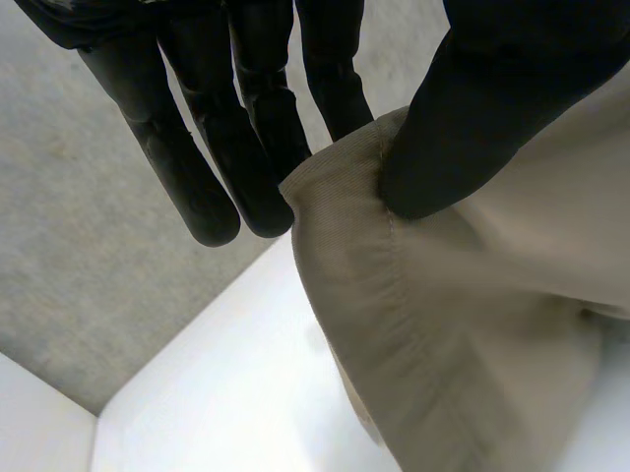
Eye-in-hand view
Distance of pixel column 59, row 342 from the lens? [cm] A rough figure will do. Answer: About 72 centimetres
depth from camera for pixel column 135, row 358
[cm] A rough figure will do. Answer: About 78 centimetres
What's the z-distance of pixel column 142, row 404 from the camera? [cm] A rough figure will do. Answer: About 67 centimetres
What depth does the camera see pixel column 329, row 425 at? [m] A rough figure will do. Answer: About 0.42 metres
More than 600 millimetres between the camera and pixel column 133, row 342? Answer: Yes
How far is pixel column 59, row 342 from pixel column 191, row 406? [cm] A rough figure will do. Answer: About 32 centimetres
